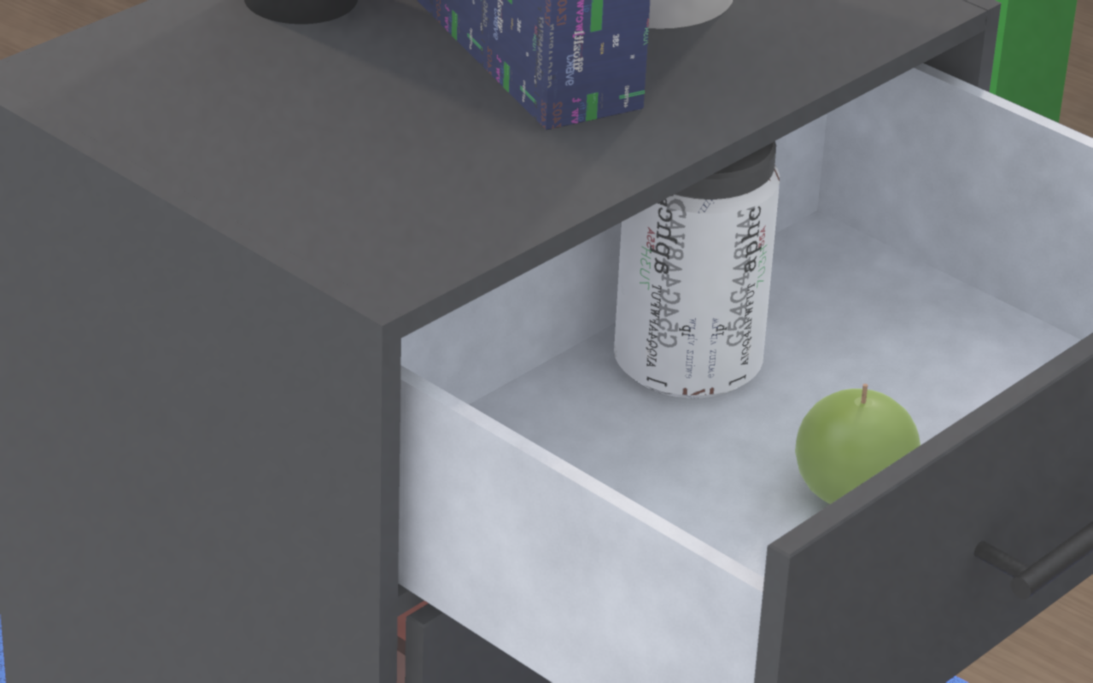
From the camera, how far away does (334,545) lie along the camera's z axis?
56.11 inches

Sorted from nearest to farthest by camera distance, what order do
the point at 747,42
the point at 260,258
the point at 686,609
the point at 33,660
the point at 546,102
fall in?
the point at 686,609
the point at 260,258
the point at 546,102
the point at 747,42
the point at 33,660

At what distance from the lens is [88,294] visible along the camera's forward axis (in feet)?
4.896

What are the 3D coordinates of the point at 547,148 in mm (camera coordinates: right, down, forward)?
(1, -93, 1467)

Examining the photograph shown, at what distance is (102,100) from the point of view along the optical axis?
1490 millimetres

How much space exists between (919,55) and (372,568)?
40.9 cm

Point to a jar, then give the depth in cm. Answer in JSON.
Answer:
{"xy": [699, 282], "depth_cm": 152.1}

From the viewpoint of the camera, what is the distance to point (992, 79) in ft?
10.219

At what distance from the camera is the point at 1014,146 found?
1608 millimetres

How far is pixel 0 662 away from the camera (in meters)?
2.127

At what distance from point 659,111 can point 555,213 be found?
113 mm

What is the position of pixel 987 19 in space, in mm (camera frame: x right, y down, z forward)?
(235, -171, 1610)

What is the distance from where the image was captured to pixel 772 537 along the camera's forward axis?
1471 mm

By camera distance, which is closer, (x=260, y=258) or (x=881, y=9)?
(x=260, y=258)

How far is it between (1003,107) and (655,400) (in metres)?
0.245

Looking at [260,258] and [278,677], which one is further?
[278,677]

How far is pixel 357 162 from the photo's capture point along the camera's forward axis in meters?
1.449

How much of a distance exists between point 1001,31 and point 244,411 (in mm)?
1790
